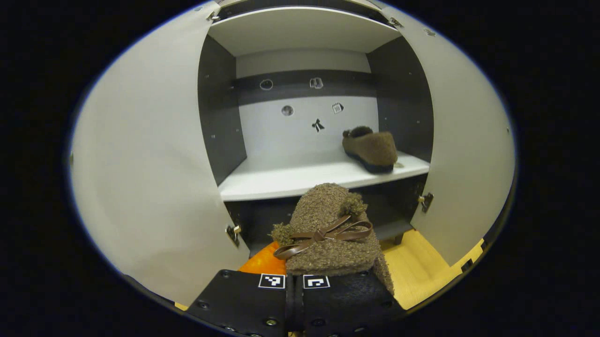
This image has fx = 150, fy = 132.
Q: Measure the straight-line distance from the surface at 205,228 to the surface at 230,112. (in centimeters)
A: They're about 33.1 cm apart.
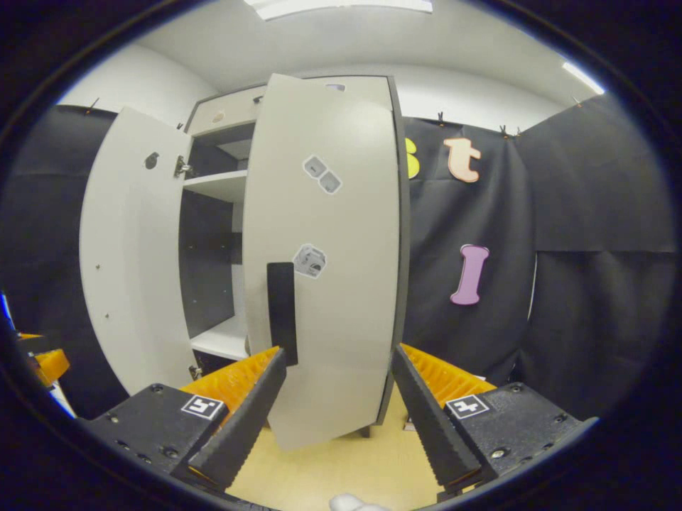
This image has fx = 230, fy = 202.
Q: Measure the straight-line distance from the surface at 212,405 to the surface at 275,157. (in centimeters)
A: They're about 34.4 cm apart.
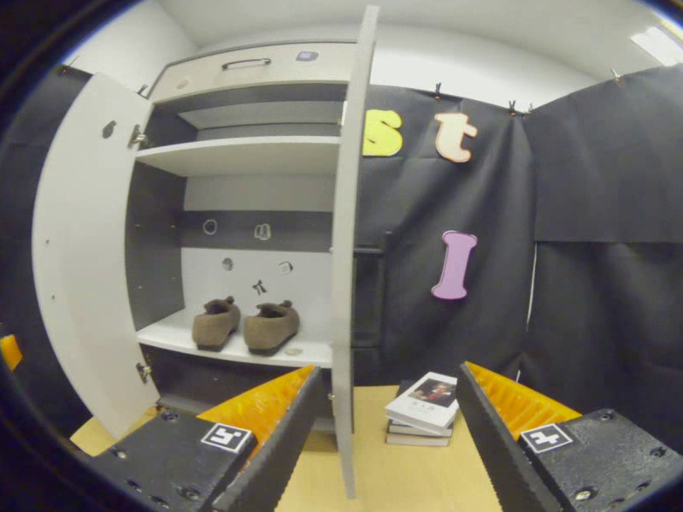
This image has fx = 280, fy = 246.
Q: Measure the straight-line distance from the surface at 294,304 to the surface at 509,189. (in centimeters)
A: They're about 100.4 cm apart.
